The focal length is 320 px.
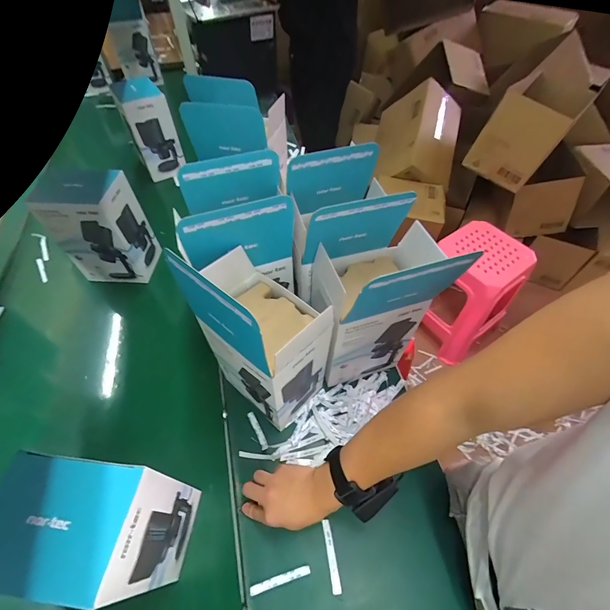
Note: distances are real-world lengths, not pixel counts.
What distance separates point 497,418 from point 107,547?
0.39 metres

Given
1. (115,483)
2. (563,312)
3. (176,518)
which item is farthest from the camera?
(176,518)

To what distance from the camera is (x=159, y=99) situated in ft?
2.88

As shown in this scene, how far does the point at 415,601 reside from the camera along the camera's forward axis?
0.47m

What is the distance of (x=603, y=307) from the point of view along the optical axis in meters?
0.23

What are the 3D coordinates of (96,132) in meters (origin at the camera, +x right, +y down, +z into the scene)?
(-0.973, -0.804, 1.497)

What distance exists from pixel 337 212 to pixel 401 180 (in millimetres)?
1234

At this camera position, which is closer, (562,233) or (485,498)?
(485,498)

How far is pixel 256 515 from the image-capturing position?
48.1 cm

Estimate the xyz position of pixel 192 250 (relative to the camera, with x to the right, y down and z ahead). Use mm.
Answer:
(-142, -69, 405)

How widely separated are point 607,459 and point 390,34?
6.949 feet

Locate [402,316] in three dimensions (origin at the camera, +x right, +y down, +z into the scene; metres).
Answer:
(0.147, 0.017, 0.481)

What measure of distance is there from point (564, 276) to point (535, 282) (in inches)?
5.11

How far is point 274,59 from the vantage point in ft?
4.11

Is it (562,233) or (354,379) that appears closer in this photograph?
(354,379)

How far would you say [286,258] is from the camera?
50.9 cm

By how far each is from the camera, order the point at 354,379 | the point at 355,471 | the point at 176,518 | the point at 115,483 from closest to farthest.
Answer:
the point at 115,483 < the point at 355,471 < the point at 176,518 < the point at 354,379

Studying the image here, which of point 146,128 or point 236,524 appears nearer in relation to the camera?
point 236,524

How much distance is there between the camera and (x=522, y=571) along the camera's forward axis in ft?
0.98

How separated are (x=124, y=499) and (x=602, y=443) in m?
0.42

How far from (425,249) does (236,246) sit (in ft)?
0.95

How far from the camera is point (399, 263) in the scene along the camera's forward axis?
537 millimetres

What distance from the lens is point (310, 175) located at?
1.605ft
